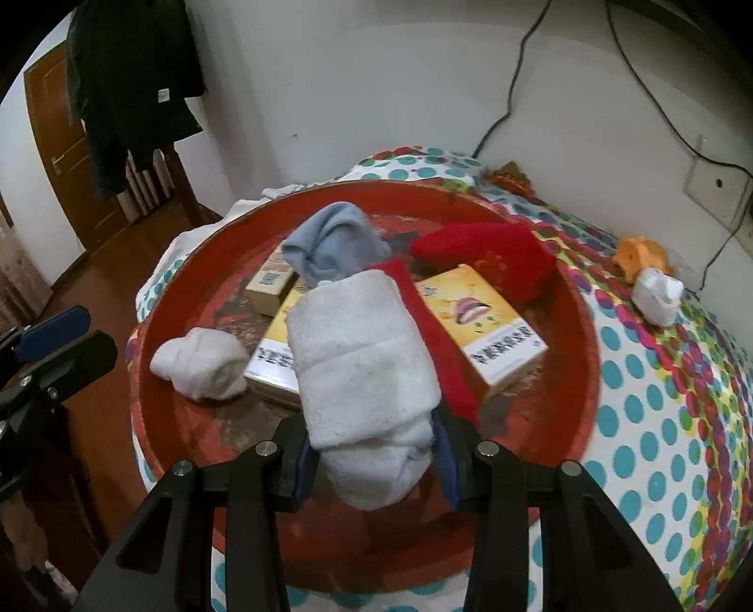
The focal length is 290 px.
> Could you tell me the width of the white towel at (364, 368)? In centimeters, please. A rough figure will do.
4
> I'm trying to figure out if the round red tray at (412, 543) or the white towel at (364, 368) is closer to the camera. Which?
white towel
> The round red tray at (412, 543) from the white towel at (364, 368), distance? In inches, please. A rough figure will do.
4
